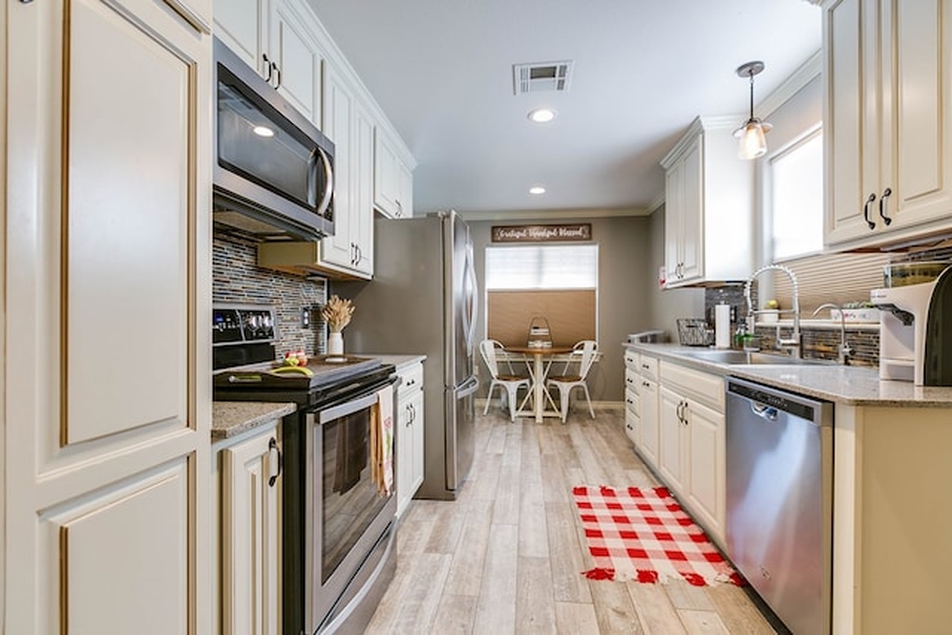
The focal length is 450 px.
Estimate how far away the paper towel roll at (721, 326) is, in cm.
310.2
